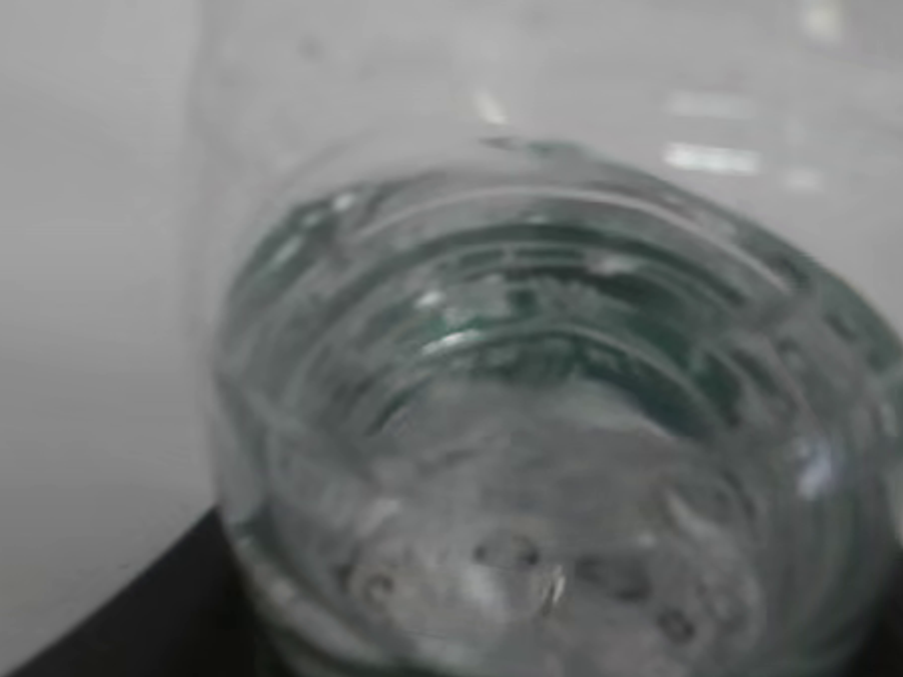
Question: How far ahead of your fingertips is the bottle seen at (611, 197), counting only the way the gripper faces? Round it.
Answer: 16cm

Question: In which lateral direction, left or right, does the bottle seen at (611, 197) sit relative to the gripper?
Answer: Right

